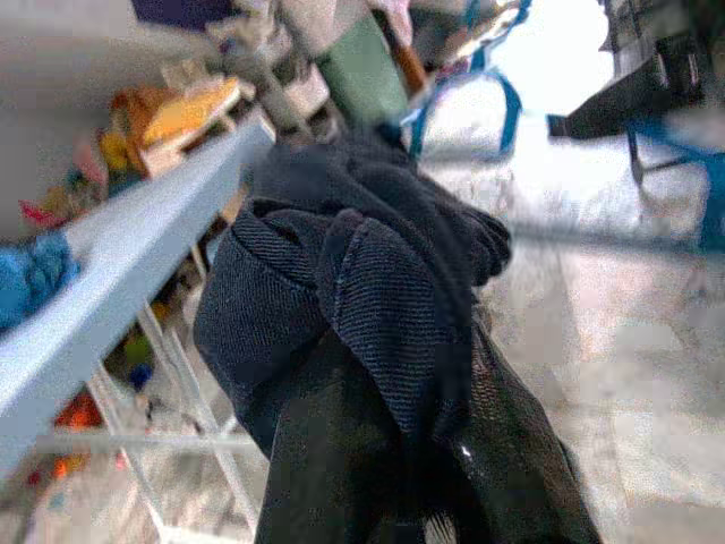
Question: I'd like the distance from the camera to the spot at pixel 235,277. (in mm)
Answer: About 89 millimeters

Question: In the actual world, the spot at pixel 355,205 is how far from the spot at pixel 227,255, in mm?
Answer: About 27 millimeters

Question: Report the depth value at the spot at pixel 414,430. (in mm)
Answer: About 59 millimeters

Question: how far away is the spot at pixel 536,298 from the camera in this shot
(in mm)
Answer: About 1149 millimeters

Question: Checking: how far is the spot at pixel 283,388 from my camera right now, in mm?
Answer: About 87 millimeters

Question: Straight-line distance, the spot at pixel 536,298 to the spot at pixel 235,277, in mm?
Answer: About 1154 millimeters

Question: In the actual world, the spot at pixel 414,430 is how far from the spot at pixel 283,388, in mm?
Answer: About 36 millimeters

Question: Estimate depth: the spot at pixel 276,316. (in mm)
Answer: About 85 millimeters

